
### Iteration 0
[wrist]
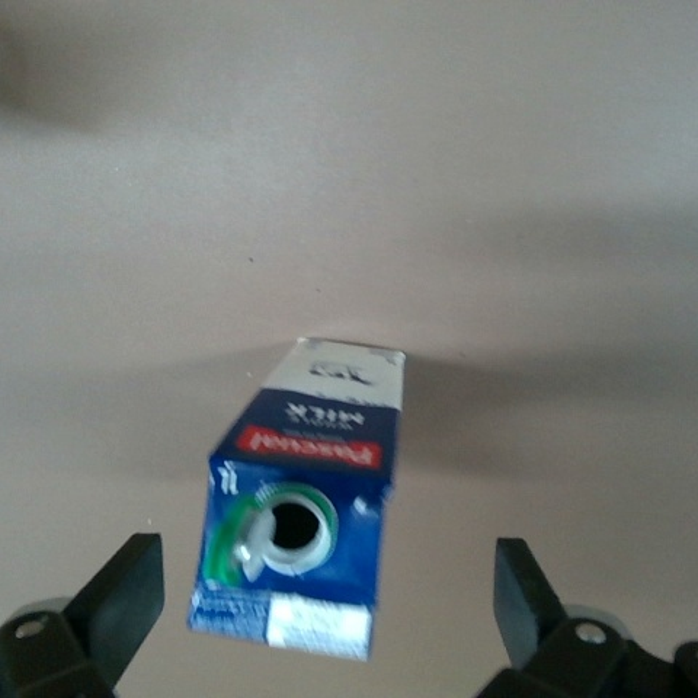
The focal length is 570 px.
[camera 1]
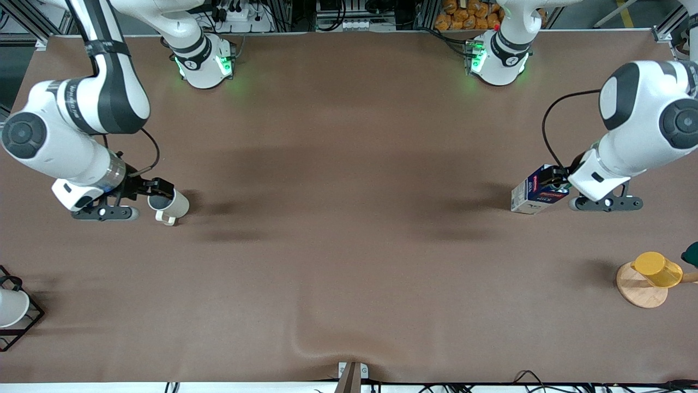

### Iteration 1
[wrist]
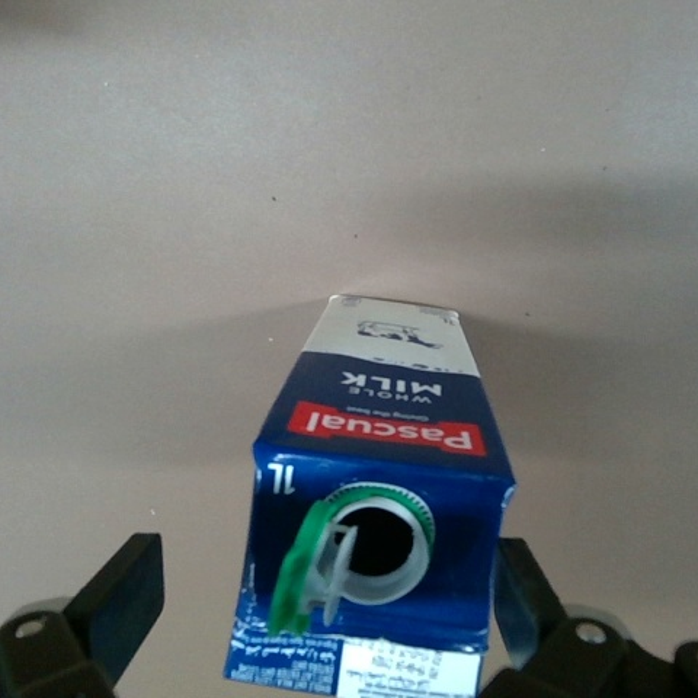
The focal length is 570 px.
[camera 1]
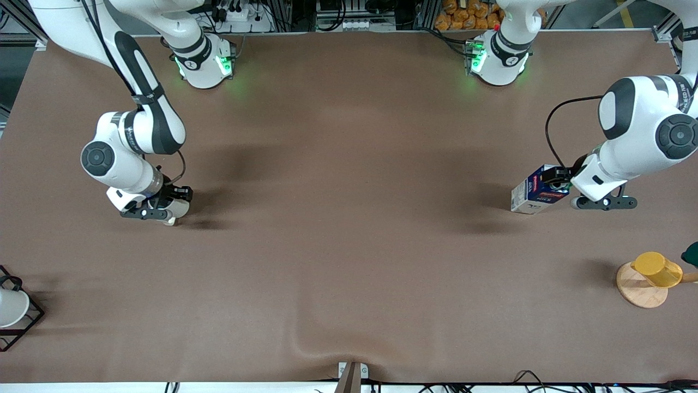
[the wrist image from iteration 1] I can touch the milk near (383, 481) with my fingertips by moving one centimetre to the right, three centimetres up and two centimetres back.
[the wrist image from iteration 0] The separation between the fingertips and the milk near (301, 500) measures four centimetres.
